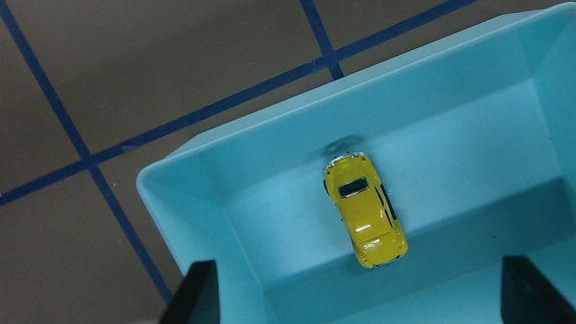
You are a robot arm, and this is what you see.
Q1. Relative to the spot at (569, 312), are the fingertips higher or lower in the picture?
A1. higher

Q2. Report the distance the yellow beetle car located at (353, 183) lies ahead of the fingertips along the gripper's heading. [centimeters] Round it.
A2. 23

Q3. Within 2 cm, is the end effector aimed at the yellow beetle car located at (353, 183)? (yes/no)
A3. no

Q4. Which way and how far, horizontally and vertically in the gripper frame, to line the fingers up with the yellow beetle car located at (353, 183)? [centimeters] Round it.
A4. right 1; down 3

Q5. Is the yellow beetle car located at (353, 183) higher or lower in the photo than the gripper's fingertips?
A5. higher

